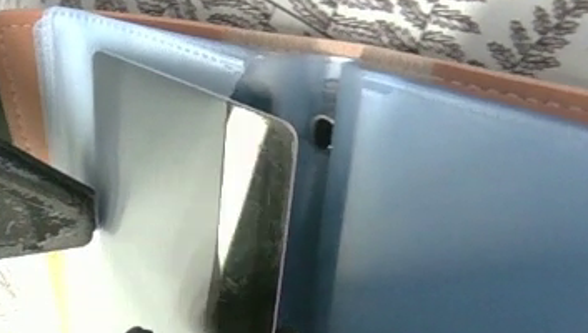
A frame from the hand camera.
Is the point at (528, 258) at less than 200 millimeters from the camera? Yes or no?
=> Yes.
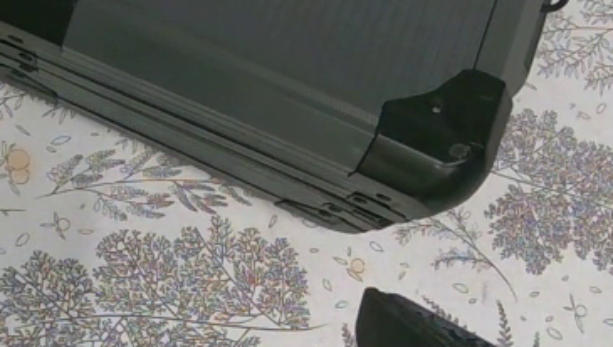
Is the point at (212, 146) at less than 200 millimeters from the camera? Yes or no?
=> No.
